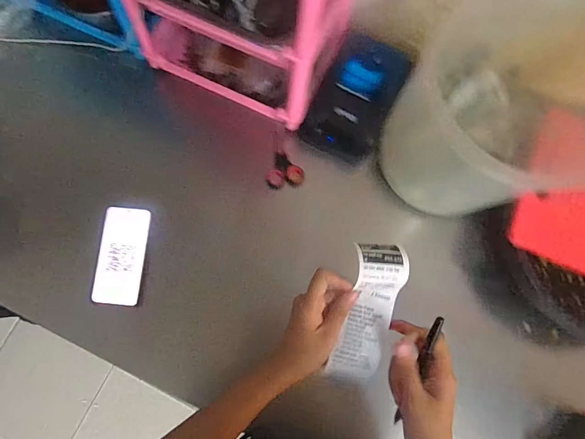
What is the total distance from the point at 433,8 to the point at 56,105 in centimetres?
70.9

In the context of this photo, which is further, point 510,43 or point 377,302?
point 510,43

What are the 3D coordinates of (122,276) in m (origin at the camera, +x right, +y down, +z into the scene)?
(-0.274, 0.093, 0.553)

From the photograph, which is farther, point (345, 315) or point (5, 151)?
point (5, 151)

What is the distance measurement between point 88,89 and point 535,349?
0.96 m

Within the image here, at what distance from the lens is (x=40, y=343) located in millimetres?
1308

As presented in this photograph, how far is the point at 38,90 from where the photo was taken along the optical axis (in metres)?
0.70

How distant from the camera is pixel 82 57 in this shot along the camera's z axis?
715 millimetres

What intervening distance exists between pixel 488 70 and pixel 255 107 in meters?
0.36

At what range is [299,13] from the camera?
0.43 m

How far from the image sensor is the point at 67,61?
0.71 metres

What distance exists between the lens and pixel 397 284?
39.4cm

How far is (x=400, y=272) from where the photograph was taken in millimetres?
386

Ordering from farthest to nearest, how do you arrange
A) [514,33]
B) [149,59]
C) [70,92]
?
[70,92] → [149,59] → [514,33]

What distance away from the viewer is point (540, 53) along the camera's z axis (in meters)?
0.54

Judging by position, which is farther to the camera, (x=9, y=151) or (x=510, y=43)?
(x=9, y=151)

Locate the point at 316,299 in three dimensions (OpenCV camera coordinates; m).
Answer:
(0.024, 0.087, 0.381)

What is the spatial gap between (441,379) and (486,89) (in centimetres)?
44.4

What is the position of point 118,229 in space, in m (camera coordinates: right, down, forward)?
(-0.290, 0.019, 0.575)

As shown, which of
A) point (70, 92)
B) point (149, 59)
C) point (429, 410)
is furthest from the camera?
point (70, 92)

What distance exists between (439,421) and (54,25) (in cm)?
87.4

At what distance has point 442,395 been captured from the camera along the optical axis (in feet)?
1.17

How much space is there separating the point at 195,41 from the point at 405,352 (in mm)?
562
